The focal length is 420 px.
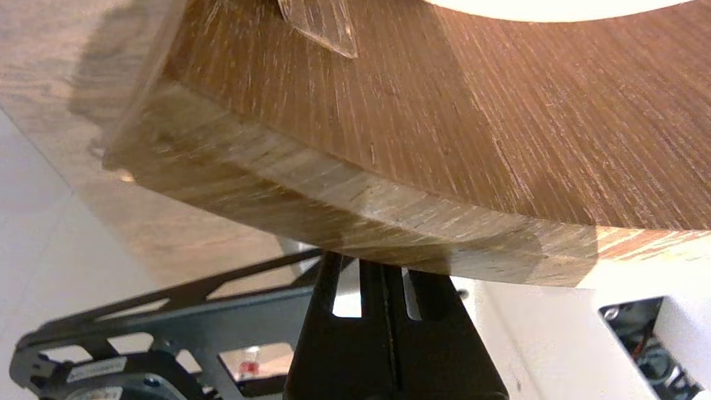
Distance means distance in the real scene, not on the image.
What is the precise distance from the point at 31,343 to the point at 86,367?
0.140ft

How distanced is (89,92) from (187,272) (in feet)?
1.857

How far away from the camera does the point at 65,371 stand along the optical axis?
29.7 centimetres

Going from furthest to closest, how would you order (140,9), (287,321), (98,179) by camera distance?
(98,179) → (140,9) → (287,321)

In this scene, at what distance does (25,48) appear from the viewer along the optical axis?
0.699 metres

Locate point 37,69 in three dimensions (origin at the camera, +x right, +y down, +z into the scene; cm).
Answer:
(-55.9, -23.0, 72.7)

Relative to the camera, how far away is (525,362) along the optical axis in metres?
0.204

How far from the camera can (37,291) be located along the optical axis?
791mm

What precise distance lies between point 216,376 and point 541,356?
232 mm

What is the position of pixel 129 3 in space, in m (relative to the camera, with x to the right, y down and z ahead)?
(-0.360, -0.313, 0.666)

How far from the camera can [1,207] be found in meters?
0.739

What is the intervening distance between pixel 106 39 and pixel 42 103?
7.95 inches

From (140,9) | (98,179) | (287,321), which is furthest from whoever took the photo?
(98,179)

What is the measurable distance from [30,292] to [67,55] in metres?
0.443

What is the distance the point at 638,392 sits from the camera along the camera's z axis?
0.592 ft

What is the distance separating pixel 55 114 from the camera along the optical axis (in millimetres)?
796

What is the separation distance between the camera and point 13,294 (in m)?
0.736

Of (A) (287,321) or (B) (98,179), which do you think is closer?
(A) (287,321)

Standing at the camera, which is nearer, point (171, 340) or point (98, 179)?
point (171, 340)

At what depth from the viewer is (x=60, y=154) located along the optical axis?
85.9 centimetres

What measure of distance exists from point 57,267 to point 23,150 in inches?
9.50

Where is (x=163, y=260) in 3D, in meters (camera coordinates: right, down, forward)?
(-0.518, 0.165, 1.131)

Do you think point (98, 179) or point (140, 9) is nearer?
point (140, 9)
